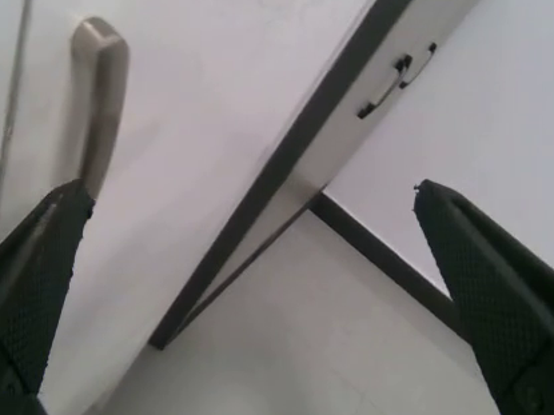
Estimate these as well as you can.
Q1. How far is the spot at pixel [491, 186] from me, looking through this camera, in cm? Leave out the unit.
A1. 119.1

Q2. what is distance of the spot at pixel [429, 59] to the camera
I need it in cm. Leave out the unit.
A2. 105.3

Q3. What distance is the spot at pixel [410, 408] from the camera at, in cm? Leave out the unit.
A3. 119.5

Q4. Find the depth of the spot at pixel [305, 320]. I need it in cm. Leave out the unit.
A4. 121.7

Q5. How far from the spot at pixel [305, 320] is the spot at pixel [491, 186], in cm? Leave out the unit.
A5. 60.1

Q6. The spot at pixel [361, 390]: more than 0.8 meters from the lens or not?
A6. Yep.

